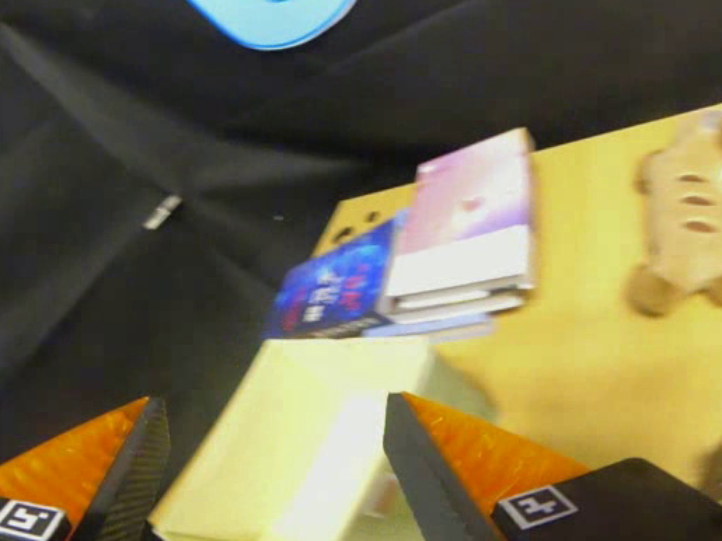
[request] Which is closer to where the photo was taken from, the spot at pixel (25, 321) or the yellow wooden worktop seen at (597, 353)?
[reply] When the spot at pixel (25, 321) and the yellow wooden worktop seen at (597, 353) are compared by distance to the camera, the closer is the yellow wooden worktop seen at (597, 353).
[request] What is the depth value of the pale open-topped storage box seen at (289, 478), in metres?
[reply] The camera is separated from the pale open-topped storage box seen at (289, 478) by 0.46 m.
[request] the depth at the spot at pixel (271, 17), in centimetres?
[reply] Measured from the camera, the spot at pixel (271, 17) is 62 cm away.
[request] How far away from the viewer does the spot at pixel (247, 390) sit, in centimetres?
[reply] Relative to the camera, the spot at pixel (247, 390) sits at a depth of 43 cm.
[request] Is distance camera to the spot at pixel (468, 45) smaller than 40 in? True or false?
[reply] True.
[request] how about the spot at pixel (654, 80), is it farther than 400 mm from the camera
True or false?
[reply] True.
